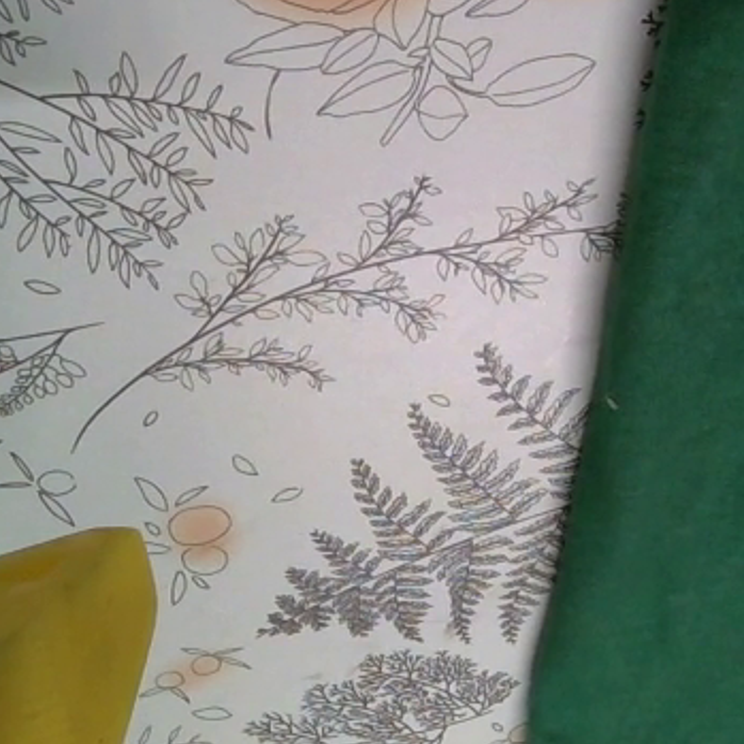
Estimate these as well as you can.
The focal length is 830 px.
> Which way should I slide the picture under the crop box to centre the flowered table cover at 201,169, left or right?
right
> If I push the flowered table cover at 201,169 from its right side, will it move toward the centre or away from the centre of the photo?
away from the centre
